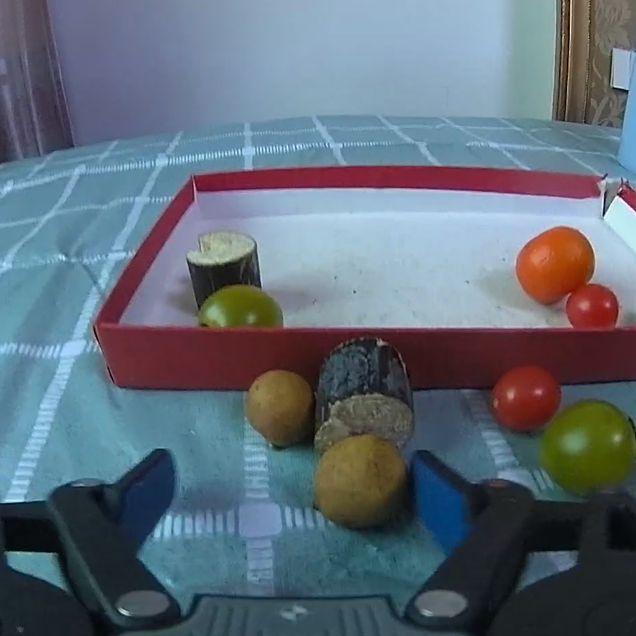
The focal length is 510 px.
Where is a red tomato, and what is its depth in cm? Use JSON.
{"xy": [525, 397], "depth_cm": 17.0}
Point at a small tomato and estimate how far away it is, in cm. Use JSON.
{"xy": [591, 306], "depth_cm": 21.2}
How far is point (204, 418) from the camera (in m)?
0.196
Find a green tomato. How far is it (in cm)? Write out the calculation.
Pixel: (238, 306)
Opposite edges: (200, 306), (279, 306)
Size in pixels = 279 − 200 = 79 px
Actual size ≈ 3.3 cm
Depth = focal length × actual size ÷ size in pixels = 510 × 3.3 ÷ 79 = 21.3 cm
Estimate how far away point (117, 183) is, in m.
0.452
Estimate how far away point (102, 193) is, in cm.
43.0
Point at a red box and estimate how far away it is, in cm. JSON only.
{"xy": [431, 352], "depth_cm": 18.5}
